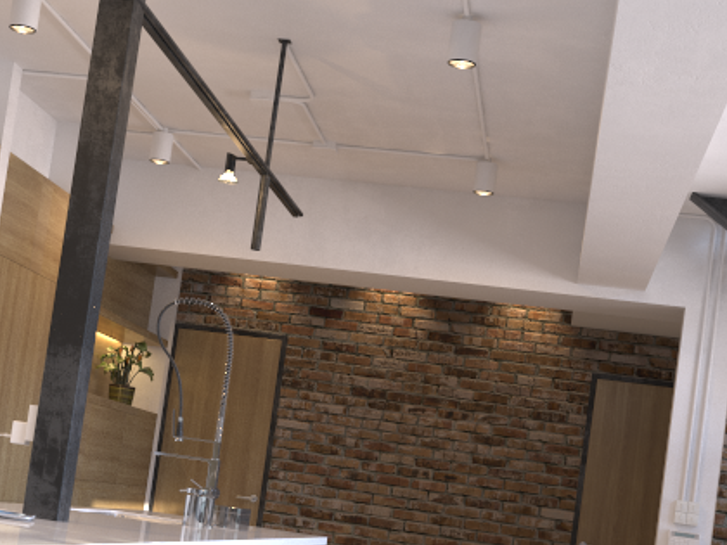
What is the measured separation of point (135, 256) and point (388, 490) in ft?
7.84

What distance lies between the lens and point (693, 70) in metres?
4.53

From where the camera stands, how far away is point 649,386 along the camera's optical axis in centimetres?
1013

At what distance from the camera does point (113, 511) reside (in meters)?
5.78

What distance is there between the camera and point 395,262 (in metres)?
8.69

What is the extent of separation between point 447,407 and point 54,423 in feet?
21.2

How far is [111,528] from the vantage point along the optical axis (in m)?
3.98

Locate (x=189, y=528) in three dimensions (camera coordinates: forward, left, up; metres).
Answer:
(4.93, 0.56, -0.83)

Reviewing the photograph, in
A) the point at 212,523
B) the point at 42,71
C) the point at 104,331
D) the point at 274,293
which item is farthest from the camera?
the point at 274,293

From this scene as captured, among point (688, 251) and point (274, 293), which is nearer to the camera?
point (688, 251)

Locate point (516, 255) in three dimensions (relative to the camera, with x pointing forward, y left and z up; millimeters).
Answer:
(8615, -838, 90)

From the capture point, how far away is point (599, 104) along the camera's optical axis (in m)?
6.64

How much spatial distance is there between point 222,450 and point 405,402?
1290 mm

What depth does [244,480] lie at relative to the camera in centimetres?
1033

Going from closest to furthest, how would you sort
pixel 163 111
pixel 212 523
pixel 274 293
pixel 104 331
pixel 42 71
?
1. pixel 212 523
2. pixel 42 71
3. pixel 163 111
4. pixel 104 331
5. pixel 274 293

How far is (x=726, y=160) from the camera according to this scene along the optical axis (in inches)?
287

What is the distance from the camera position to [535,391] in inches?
402

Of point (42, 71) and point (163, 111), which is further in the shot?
point (163, 111)

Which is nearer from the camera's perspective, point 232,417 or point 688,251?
point 688,251

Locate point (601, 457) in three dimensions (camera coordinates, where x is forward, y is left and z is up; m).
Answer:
(10.09, -1.54, -1.21)

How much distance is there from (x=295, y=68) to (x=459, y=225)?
7.68 ft

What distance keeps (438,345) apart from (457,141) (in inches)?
118

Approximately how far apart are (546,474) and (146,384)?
9.01 ft
